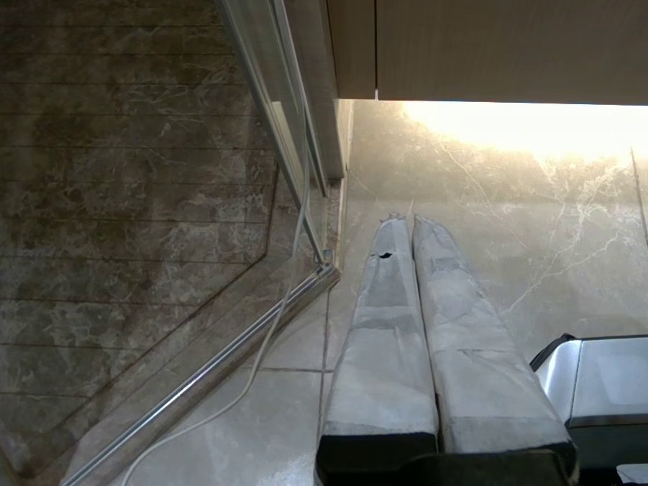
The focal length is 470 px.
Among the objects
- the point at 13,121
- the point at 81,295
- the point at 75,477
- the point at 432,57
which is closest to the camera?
the point at 432,57

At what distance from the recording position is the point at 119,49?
105.6cm

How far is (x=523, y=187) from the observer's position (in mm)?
867

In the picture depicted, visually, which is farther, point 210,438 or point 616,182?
point 616,182

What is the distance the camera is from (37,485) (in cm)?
72.6

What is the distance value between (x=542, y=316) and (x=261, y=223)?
20.70 inches

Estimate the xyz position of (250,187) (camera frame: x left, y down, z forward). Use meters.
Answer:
(0.139, -0.105, 0.904)

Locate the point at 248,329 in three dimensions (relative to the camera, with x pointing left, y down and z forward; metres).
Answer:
(0.123, 0.141, 0.769)

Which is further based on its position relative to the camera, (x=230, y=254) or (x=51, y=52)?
(x=51, y=52)

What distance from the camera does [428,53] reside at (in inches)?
24.37

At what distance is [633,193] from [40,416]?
1.093m

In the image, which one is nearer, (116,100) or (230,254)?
(230,254)

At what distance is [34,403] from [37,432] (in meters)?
0.045

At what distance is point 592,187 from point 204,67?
2.707 ft

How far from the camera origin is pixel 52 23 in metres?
1.101

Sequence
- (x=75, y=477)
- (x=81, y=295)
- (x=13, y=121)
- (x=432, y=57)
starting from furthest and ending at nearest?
(x=13, y=121), (x=81, y=295), (x=75, y=477), (x=432, y=57)

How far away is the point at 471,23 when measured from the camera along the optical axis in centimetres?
56.8

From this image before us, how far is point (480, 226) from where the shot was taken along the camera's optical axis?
2.771 feet

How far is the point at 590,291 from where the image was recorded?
2.557 feet

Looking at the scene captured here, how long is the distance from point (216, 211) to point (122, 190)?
186 mm

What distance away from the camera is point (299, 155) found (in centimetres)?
55.2

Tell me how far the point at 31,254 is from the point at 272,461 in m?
0.559

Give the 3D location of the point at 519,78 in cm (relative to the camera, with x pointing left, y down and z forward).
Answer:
(-27.6, -23.3, 64.3)
